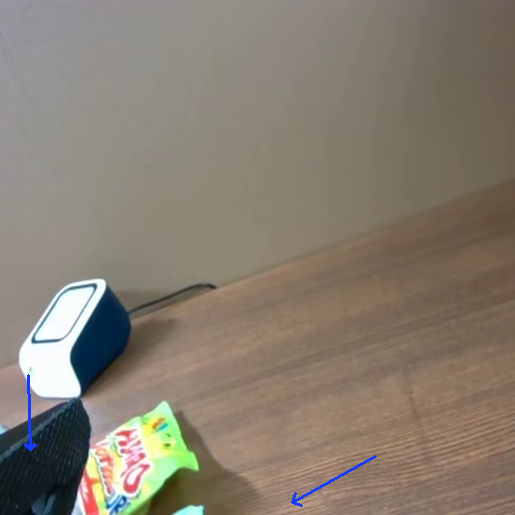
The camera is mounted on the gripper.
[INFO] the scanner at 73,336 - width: 5.4 inches
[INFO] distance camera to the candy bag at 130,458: 13.6 inches
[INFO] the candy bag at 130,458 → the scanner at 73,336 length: 8.4 inches
